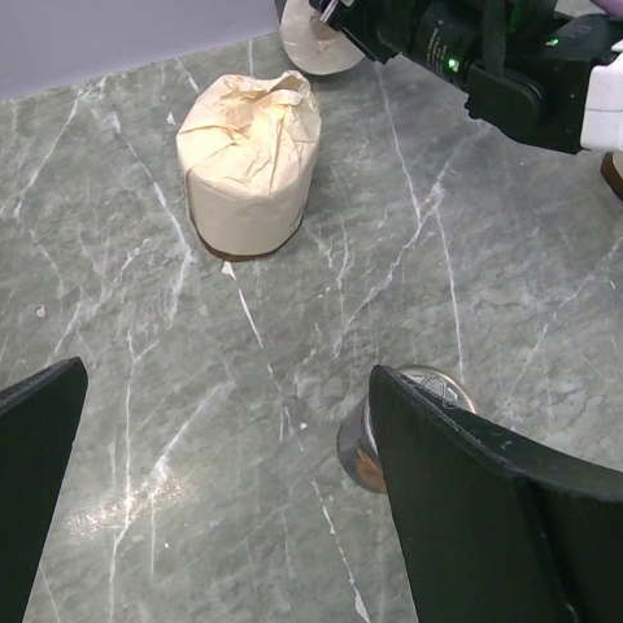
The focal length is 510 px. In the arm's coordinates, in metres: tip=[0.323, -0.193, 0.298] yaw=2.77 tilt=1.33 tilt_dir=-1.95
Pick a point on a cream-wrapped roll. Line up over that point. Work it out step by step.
Cream-wrapped roll: pixel (248, 136)
Going straight down, the gripper lands at: (228, 489)
Error right in the image: about 0.011 m
Error up in the image: about 0.246 m
Image right, in the arm's axes = (cos(yaw), sin(yaw)) = (cos(2.77), sin(2.77)) = (-0.932, 0.363)
Image up, in the arm's axes = (-sin(yaw), cos(yaw)) = (-0.363, -0.932)
Move = error right * image right + error up * image up = 0.011 * (-0.932, 0.363) + 0.246 * (-0.363, -0.932) = (-0.100, -0.225) m
Goal = tip + move = (0.323, -0.193) + (-0.100, -0.225) = (0.223, -0.418) m
Length of the move = sqrt((-0.100)^2 + (-0.225)^2) = 0.246 m
Lined up to begin with (within 0.02 m)? 0.246 >= 0.02, so no
